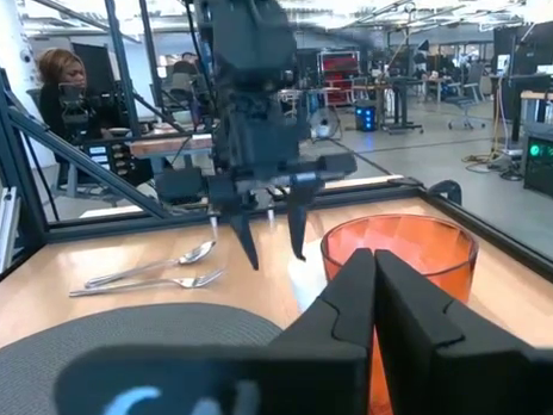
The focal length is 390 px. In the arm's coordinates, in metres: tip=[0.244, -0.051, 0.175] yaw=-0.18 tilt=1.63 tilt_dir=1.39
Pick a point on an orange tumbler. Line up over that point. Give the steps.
Orange tumbler: pixel (426, 240)
Where the gripper would land: below the picture
Gap right in the picture ~ 0.046 m
Gap up in the picture ~ 0.137 m
Picture right, in the arm's axes = (cos(yaw), sin(yaw)) = (cos(-0.18), sin(-0.18)) = (0.984, -0.179)
Picture up, in the arm's axes = (-sin(yaw), cos(yaw)) = (0.179, 0.984)
Move = gap right * picture right + gap up * picture up = 0.046 * (0.984, -0.179) + 0.137 * (0.179, 0.984) = (0.070, 0.127) m
Target = tip + move = (0.244, -0.051) + (0.070, 0.127) = (0.314, 0.076) m
Distance to move = sqrt(0.070**2 + 0.127**2) = 0.145 m
Already lined up (within 0.02 m)? 0.145 >= 0.02, so no
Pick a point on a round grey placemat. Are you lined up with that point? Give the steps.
Round grey placemat: pixel (5, 383)
Where the gripper would land: below the picture
Gap right in the picture ~ -0.335 m
Gap up in the picture ~ 0.197 m
Picture right, in the arm's axes = (cos(yaw), sin(yaw)) = (cos(-0.18), sin(-0.18)) = (0.984, -0.179)
Picture up, in the arm's axes = (-sin(yaw), cos(yaw)) = (0.179, 0.984)
Move = gap right * picture right + gap up * picture up = -0.335 * (0.984, -0.179) + 0.197 * (0.179, 0.984) = (-0.294, 0.254) m
Target = tip + move = (0.244, -0.051) + (-0.294, 0.254) = (-0.050, 0.203) m
Distance to move = sqrt((-0.294)**2 + 0.254**2) = 0.389 m
Lined up (within 0.02 m)? 0.389 >= 0.02, so no
